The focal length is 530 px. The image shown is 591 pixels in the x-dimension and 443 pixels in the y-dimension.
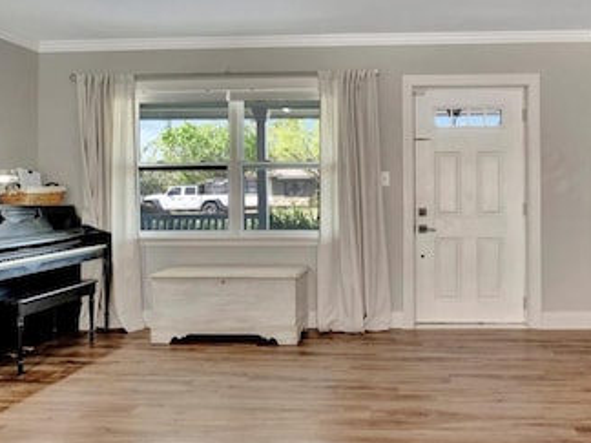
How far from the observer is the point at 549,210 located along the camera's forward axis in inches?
163

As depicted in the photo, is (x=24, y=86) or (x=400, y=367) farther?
(x=24, y=86)

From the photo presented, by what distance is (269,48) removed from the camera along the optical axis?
4583mm

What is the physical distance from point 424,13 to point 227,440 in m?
3.04

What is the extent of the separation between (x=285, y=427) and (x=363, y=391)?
61 centimetres

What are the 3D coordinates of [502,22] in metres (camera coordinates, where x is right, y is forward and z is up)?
(1.61, 3.85, 1.55)

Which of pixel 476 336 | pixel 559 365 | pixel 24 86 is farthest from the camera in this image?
pixel 24 86

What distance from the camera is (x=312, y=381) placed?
338 centimetres

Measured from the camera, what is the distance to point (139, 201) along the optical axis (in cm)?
495

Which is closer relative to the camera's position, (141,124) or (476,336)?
(476,336)

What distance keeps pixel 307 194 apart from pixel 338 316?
1.08 metres

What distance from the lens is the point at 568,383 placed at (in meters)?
3.02

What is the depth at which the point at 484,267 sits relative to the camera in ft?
14.4

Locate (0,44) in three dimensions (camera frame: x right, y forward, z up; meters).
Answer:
(-2.31, 4.70, 1.44)

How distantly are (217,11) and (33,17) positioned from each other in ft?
4.60

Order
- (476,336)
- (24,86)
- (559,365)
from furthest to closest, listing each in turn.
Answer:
(24,86) → (476,336) → (559,365)

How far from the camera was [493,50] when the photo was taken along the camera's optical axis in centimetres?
417

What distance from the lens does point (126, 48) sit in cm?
487

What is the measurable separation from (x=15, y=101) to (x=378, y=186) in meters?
3.09

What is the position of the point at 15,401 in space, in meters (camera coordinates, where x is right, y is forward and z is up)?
(-1.53, 3.39, -1.01)

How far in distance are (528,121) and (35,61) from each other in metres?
4.28

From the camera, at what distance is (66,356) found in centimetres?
424
